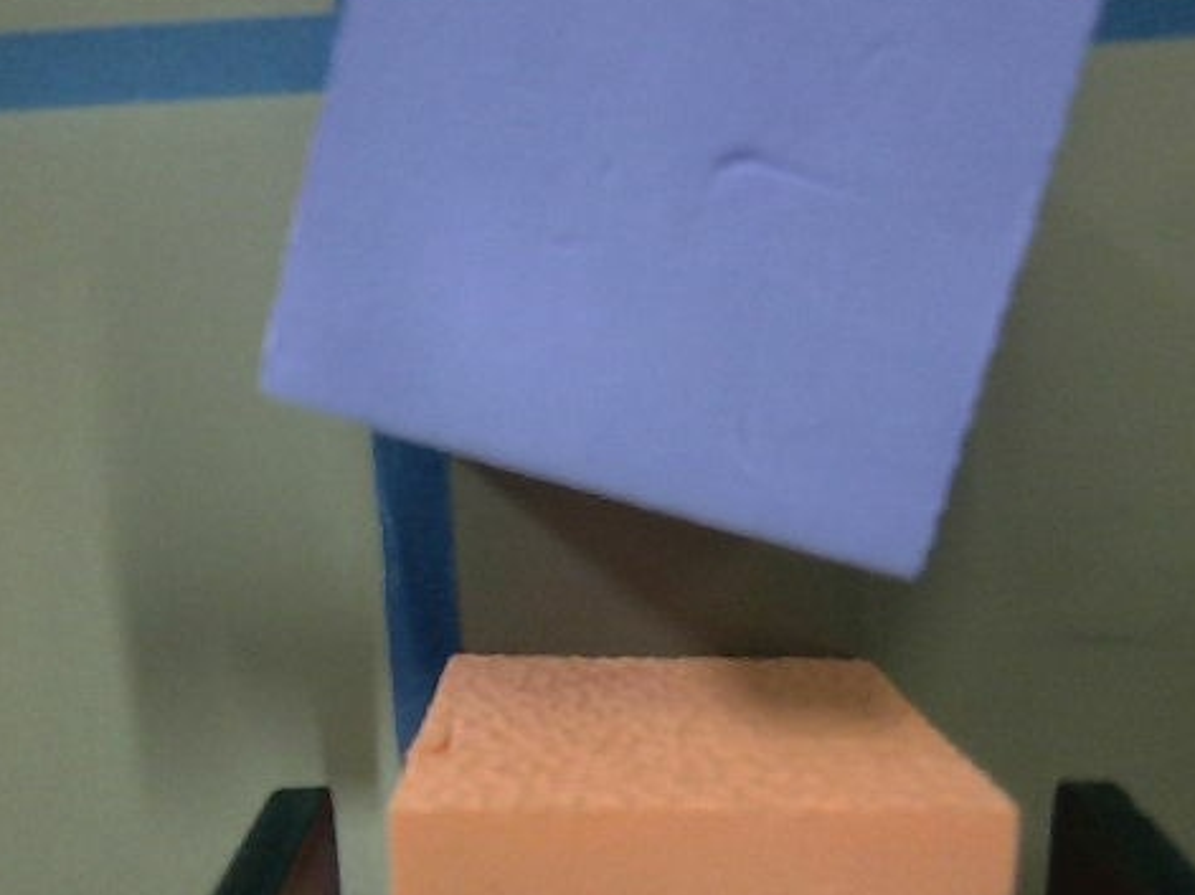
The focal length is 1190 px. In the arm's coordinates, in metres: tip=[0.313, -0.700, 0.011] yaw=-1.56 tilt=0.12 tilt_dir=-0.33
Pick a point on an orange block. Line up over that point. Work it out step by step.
Orange block: pixel (701, 891)
Spot straight below the gripper: (692, 813)
Error right in the picture ≈ -0.003 m
Error up in the picture ≈ 0.009 m (as if seen from straight overhead; perspective puts the point's pixel below the landing spot)
Picture right, in the arm's axes = (cos(yaw), sin(yaw)) = (cos(-1.56), sin(-1.56)) = (0.011, -1.000)
Picture up, in the arm's axes = (-sin(yaw), cos(yaw)) = (1.000, 0.011)
Move = error right × picture right + error up × picture up = -0.003 × (0.011, -1.000) + 0.009 × (1.000, 0.011) = (0.009, 0.003) m
Target = tip + move = (0.313, -0.700) + (0.009, 0.003) = (0.322, -0.697) m
Length of the move = √(0.009² + 0.003²) = 0.009 m
Lined up to begin with (within 0.02 m)? 0.009 < 0.02, so yes
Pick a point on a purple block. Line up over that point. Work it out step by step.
Purple block: pixel (663, 231)
Spot straight below the gripper: (692, 813)
Error right in the picture ≈ -0.006 m
Error up in the picture ≈ 0.068 m
Picture right, in the arm's axes = (cos(yaw), sin(yaw)) = (cos(-1.56), sin(-1.56)) = (0.011, -1.000)
Picture up, in the arm's axes = (-sin(yaw), cos(yaw)) = (1.000, 0.011)
Move = error right × picture right + error up × picture up = -0.006 × (0.011, -1.000) + 0.068 × (1.000, 0.011) = (0.068, 0.007) m
Target = tip + move = (0.313, -0.700) + (0.068, 0.007) = (0.381, -0.693) m
Length of the move = √(0.068² + 0.007²) = 0.068 m
Lined up to begin with (within 0.02 m)? 0.068 ≥ 0.02, so no
